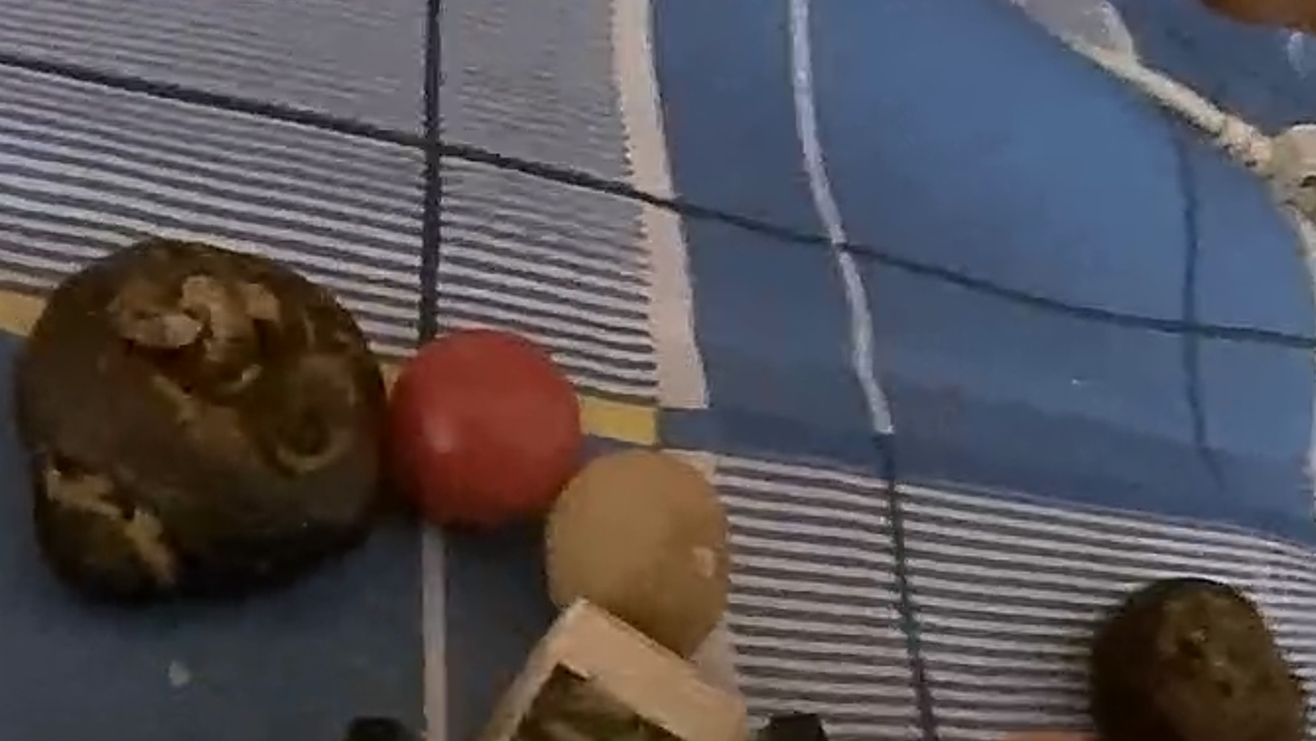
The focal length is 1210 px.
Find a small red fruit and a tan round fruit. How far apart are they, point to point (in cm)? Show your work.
Small red fruit: at (483, 424), depth ≈ 15.0 cm
Tan round fruit: at (635, 529), depth ≈ 14.7 cm
Difference across the image ≈ 2.3 cm
Depth difference = 15.0 − 14.7 = 0.3 cm
Distance = √(difference across the image² + depth difference²) = √(2.3² + 0.3²) = 2.3 cm
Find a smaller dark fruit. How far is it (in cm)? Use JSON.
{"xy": [1196, 696], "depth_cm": 17.2}
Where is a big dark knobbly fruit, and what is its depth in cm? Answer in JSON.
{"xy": [197, 440], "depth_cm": 12.9}
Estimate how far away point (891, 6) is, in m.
0.250
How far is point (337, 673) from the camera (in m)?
0.144
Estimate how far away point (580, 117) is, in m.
0.215
